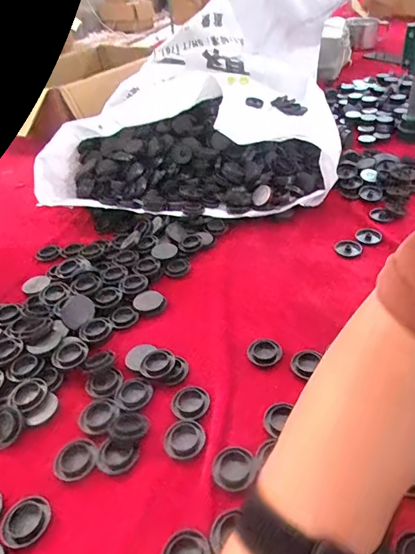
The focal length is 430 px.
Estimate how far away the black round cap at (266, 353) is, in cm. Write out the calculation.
Edges: (246, 353), (282, 353)
True size ≈ 3.6 cm
Size in pixels = 282 − 246 = 36 px
Distance from the camera = focal length × true size ÷ size in pixels = 430 × 3.6 ÷ 36 = 43.0 cm
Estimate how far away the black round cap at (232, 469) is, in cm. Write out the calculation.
Edges: (211, 469), (257, 469)
True size ≈ 3.5 cm
Size in pixels = 257 − 211 = 46 px
Distance from the camera = focal length × true size ÷ size in pixels = 430 × 3.5 ÷ 46 = 32.7 cm
